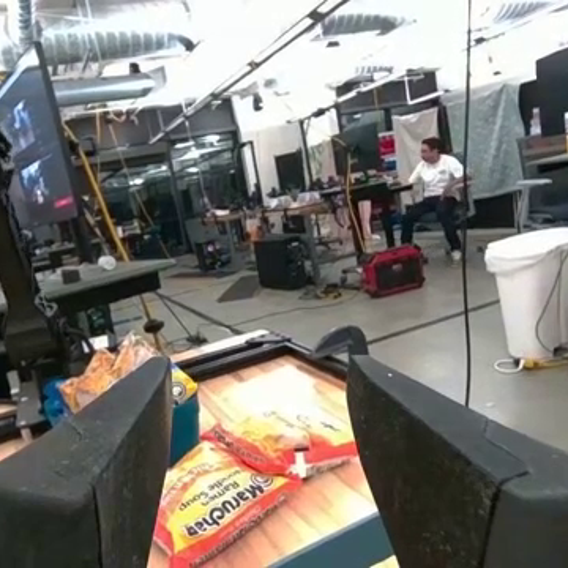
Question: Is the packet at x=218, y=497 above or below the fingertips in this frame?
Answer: Below

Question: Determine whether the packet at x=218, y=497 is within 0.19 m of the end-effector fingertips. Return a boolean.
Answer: False

